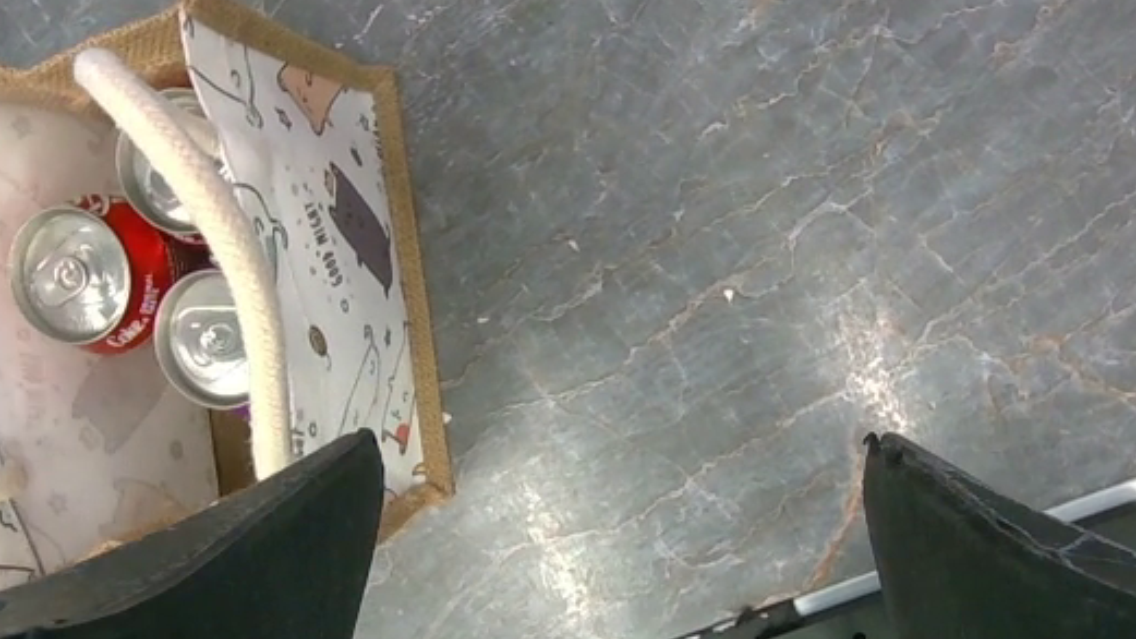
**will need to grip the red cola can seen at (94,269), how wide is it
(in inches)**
Maybe 2.4 inches.

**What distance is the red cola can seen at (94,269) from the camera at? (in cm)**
It's about 32.7 centimeters away.

